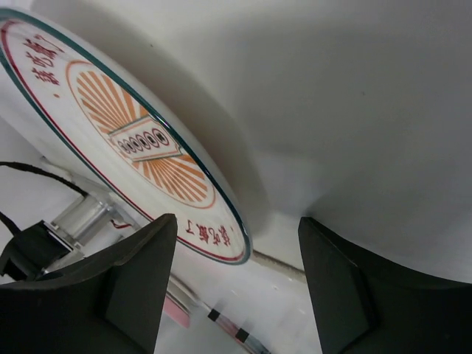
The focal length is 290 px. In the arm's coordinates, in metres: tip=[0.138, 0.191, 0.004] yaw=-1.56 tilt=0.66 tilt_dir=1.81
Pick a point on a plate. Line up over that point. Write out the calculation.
Plate: pixel (123, 133)
Where the gripper would land: (257, 196)
Offset right in the picture ≈ -0.101 m
Offset up in the picture ≈ -0.008 m (measured parallel to the ground, though from here the point appears above the landing spot)
Picture right, in the arm's axes = (cos(yaw), sin(yaw)) = (cos(-1.56), sin(-1.56)) = (0.011, -1.000)
Picture up, in the arm's axes = (-sin(yaw), cos(yaw)) = (1.000, 0.011)
Move = offset right × picture right + offset up × picture up = -0.101 × (0.011, -1.000) + (-0.008) × (1.000, 0.011) = (-0.009, 0.101) m
Goal = tip + move = (0.138, 0.191) + (-0.009, 0.101) = (0.129, 0.292) m
Distance to move = √((-0.009)² + 0.101²) = 0.101 m
Lined up already (within 0.02 m)? 0.101 ≥ 0.02, so no
